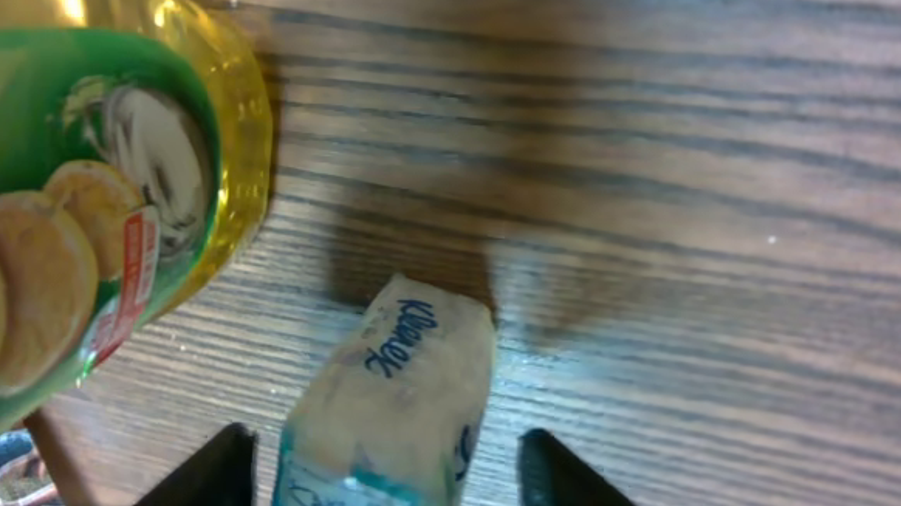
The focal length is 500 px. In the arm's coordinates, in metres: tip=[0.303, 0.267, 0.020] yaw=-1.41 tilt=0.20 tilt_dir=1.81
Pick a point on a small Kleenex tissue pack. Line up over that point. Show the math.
Small Kleenex tissue pack: at (409, 364)
Spot straight below the gripper: (423, 368)
Error right in the image ≈ 0.001 m
Error up in the image ≈ 0.021 m
Image right, in the arm's axes = (cos(yaw), sin(yaw)) = (cos(-1.41), sin(-1.41)) = (0.160, -0.987)
Image up, in the arm's axes = (-sin(yaw), cos(yaw)) = (0.987, 0.160)
Move = error right * image right + error up * image up = 0.001 * (0.160, -0.987) + 0.021 * (0.987, 0.160) = (0.021, 0.002) m
Goal = tip + move = (0.303, 0.267) + (0.021, 0.002) = (0.324, 0.269) m
Distance to move = sqrt(0.021^2 + 0.002^2) = 0.021 m
Lined up already (within 0.02 m)? 0.021 >= 0.02, so no
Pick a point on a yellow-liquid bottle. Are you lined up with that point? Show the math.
Yellow-liquid bottle: at (50, 194)
Spot straight below the gripper: (423, 368)
Error right in the image ≈ -0.035 m
Error up in the image ≈ 0.055 m
Image right, in the arm's axes = (cos(yaw), sin(yaw)) = (cos(-1.41), sin(-1.41)) = (0.160, -0.987)
Image up, in the arm's axes = (-sin(yaw), cos(yaw)) = (0.987, 0.160)
Move = error right * image right + error up * image up = -0.035 * (0.160, -0.987) + 0.055 * (0.987, 0.160) = (0.049, 0.043) m
Goal = tip + move = (0.303, 0.267) + (0.049, 0.043) = (0.352, 0.310) m
Distance to move = sqrt(0.049^2 + 0.043^2) = 0.065 m
Lined up (within 0.02 m)? 0.065 >= 0.02, so no
